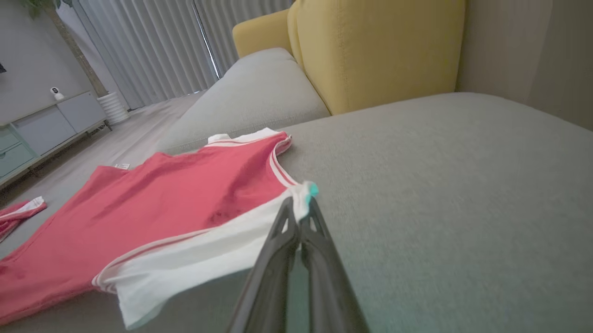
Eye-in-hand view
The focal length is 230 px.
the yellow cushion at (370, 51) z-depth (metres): 0.506
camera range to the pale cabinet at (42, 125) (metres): 1.926
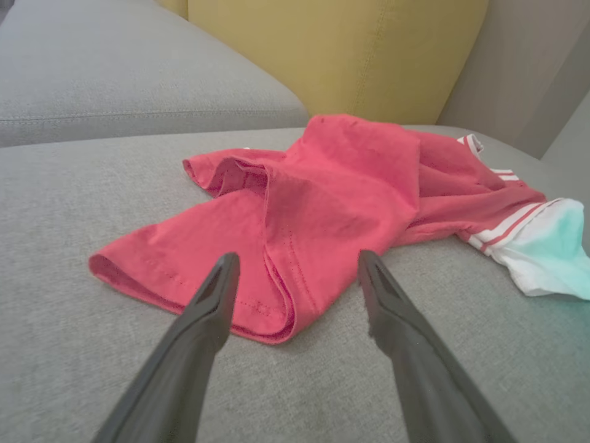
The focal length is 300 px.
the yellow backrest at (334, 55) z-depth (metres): 0.591
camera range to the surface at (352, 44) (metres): 0.552
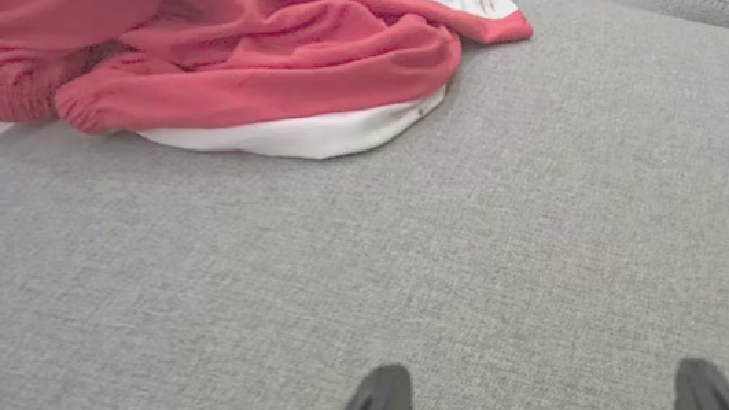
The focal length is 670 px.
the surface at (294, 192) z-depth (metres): 0.253
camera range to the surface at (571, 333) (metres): 0.193
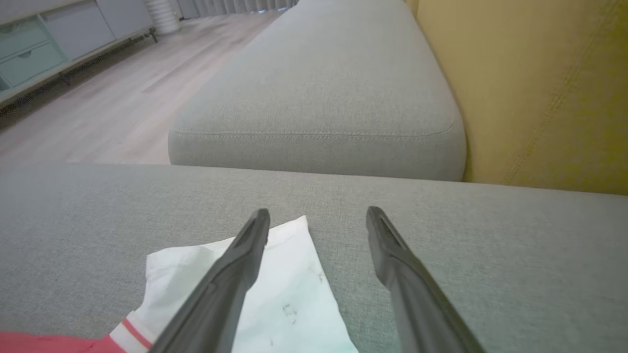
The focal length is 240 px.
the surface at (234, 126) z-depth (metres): 0.421
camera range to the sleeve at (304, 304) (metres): 0.154
